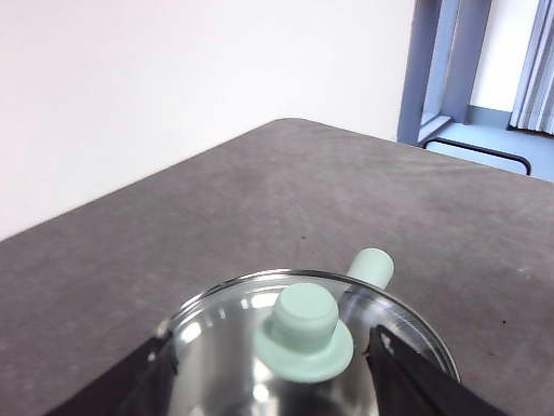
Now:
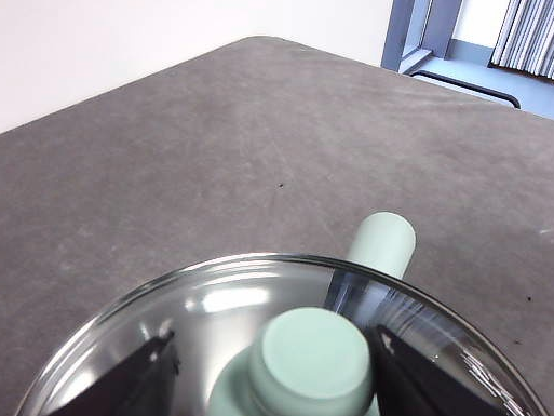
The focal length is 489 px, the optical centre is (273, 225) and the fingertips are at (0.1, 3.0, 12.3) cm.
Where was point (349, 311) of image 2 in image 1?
[339, 305]
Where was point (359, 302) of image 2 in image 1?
[348, 300]
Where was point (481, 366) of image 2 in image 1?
[413, 330]
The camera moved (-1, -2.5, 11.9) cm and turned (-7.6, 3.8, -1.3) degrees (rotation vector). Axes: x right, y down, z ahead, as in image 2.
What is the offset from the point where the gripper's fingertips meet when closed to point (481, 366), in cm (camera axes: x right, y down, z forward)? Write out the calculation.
In image 1: (413, 330)
Lens distortion: small
With the camera's turn undone = (413, 330) rotated by (7.6, -3.8, 1.3) degrees = (375, 265)
Shift in x = 375 - 481 = -106 px
Pixels from centre = 375 - 273 = 102 px
Depth = (focal length * move right - pixels from centre * move ahead) / shift = (489 * (-1) - 102 * 11.9) / (-106) = (-489 - 1213.8) / (-106) = -1702.8 / (-106) = 16.1 cm
Right of the camera = (x - centre x) * depth / focal length = (481 - 273) * 16.1 / 489 = 6.8 cm
Down from the camera = (y - centre y) * depth / focal length = (366 - 225) * 16.1 / 489 = 4.6 cm
From the fingertips = (right, down, depth) - fingertips = (6.8, 4.6, 16.1) - (0.1, 3.0, 12.3) = (6.7, 1.6, 3.8) cm
Between the fingers? no
